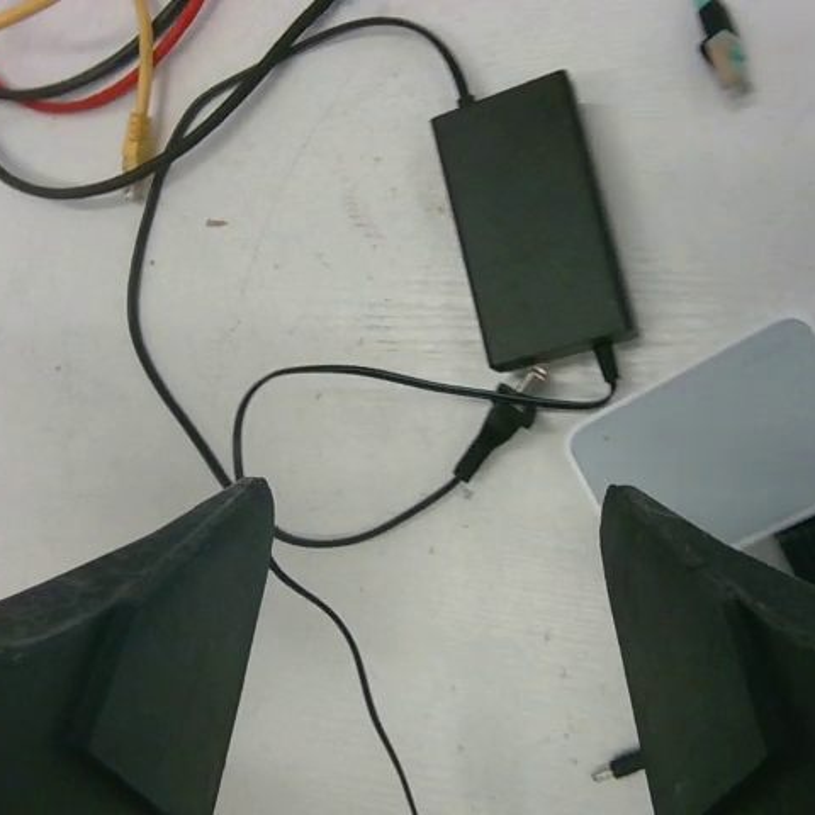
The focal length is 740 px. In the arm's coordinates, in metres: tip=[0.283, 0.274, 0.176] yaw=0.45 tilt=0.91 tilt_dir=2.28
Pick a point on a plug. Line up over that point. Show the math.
Plug: pixel (511, 416)
Going straight down, the gripper lands at: (560, 452)
Error right in the image ≈ -0.021 m
Error up in the image ≈ 0.014 m
Image right, in the arm's axes = (cos(yaw), sin(yaw)) = (cos(0.45), sin(0.45)) = (0.900, 0.435)
Image up, in the arm's axes = (-sin(yaw), cos(yaw)) = (-0.435, 0.900)
Move = error right × image right + error up × image up = -0.021 × (0.900, 0.435) + 0.014 × (-0.435, 0.900) = (-0.025, 0.003) m
Goal = tip + move = (0.283, 0.274) + (-0.025, 0.003) = (0.258, 0.277) m
Distance to move = √((-0.025)² + 0.003²) = 0.025 m
Lined up already (within 0.02 m)? 0.025 ≥ 0.02, so no
